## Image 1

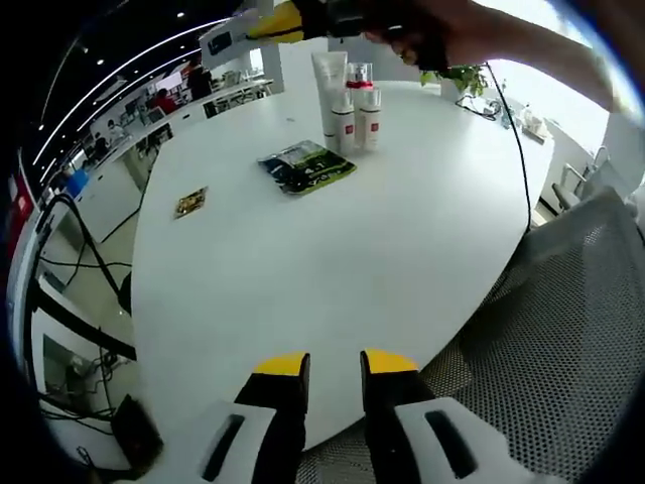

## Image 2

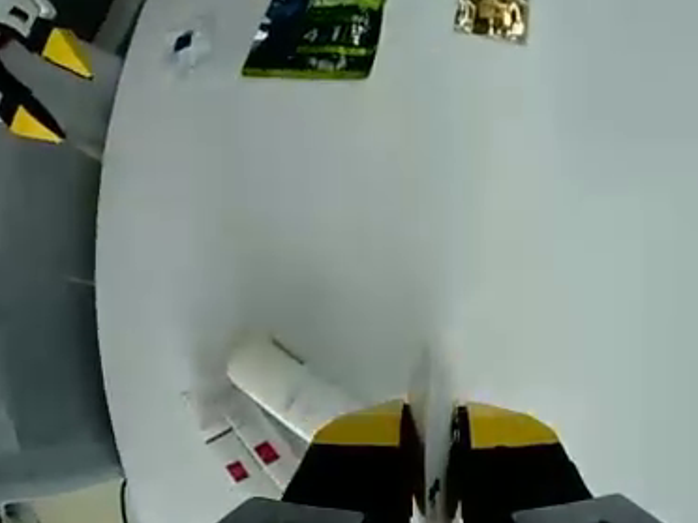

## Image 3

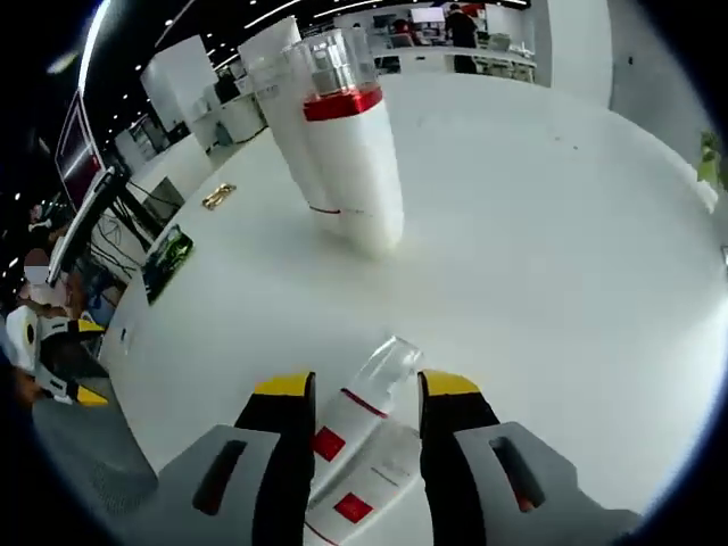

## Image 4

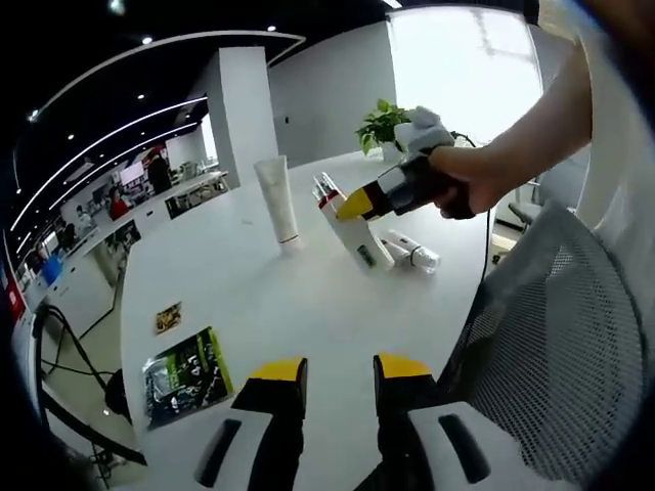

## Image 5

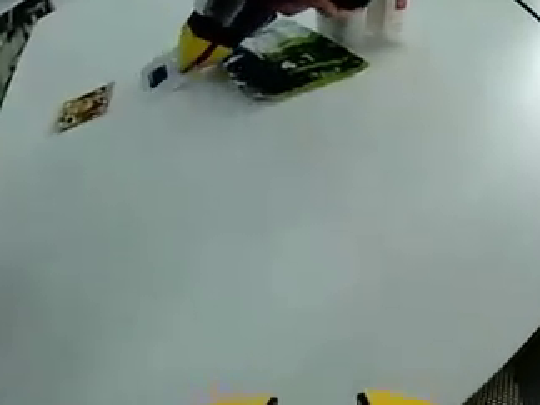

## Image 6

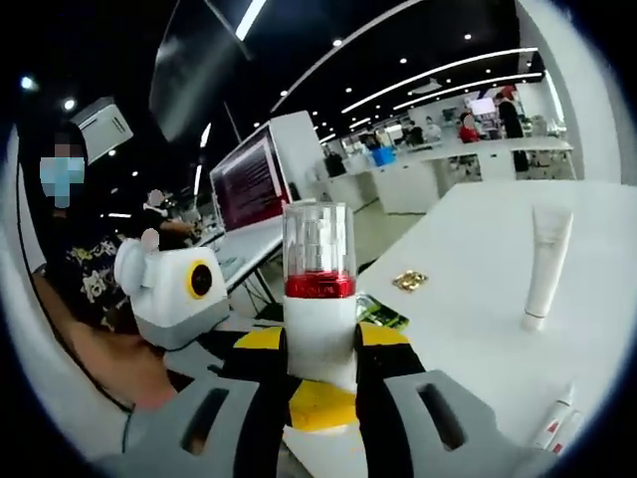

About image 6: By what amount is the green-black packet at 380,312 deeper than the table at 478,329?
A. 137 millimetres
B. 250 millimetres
A. 137 millimetres
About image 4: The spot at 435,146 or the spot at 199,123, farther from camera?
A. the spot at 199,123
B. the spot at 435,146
A. the spot at 199,123
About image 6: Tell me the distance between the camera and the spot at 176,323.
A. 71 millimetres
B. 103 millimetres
B. 103 millimetres
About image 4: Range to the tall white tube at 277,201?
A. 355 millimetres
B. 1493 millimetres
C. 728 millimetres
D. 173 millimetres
A. 355 millimetres
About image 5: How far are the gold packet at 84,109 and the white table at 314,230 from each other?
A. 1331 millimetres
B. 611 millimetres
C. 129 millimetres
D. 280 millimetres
D. 280 millimetres
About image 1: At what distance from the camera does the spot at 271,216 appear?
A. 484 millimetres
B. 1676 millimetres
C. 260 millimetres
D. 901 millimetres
C. 260 millimetres
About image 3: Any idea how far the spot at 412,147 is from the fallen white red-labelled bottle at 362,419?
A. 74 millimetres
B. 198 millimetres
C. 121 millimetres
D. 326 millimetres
D. 326 millimetres
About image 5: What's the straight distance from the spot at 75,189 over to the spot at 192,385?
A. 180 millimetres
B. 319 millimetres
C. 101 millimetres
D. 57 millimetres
A. 180 millimetres
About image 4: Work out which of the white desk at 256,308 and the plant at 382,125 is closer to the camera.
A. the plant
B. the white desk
B. the white desk
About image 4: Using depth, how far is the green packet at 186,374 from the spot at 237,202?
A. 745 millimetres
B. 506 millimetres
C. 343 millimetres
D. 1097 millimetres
A. 745 millimetres
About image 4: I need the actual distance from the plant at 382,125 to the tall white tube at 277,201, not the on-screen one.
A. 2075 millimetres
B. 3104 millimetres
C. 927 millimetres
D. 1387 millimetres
C. 927 millimetres
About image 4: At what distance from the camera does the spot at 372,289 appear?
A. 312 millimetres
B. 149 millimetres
A. 312 millimetres
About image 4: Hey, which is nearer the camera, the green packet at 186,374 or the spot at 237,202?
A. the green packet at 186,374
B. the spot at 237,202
A. the green packet at 186,374
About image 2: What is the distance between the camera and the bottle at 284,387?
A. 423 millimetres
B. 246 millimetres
B. 246 millimetres
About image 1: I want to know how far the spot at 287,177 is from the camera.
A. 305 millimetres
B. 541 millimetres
A. 305 millimetres
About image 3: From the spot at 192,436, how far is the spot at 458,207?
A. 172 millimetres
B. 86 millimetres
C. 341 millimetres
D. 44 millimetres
C. 341 millimetres
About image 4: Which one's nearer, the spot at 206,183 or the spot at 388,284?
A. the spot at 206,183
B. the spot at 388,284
B. the spot at 388,284
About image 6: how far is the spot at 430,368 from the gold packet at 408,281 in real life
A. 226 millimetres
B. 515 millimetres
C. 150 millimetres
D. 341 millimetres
A. 226 millimetres
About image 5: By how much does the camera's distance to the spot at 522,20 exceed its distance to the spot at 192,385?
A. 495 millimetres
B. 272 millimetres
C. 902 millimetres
B. 272 millimetres
